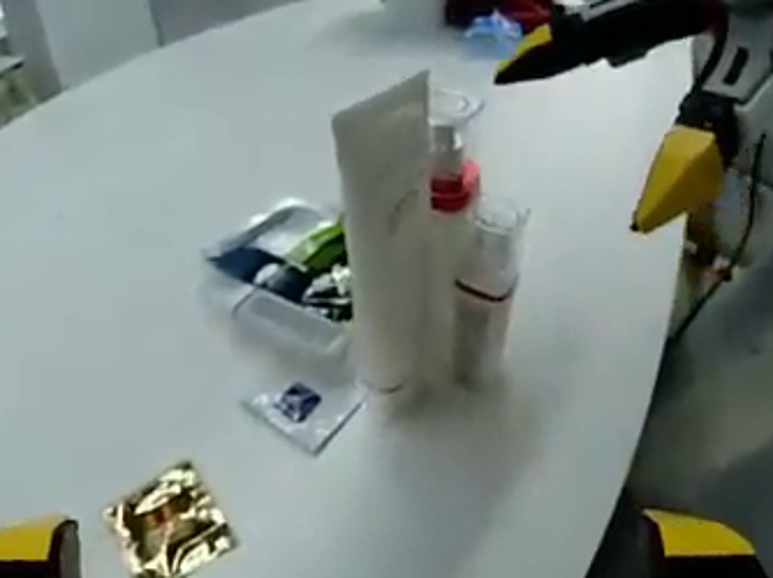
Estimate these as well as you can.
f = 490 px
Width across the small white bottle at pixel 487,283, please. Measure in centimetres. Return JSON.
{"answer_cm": 3.0}
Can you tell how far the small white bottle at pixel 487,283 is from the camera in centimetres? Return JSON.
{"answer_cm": 22.9}
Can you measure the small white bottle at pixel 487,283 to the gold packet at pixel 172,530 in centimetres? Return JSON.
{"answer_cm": 21.1}
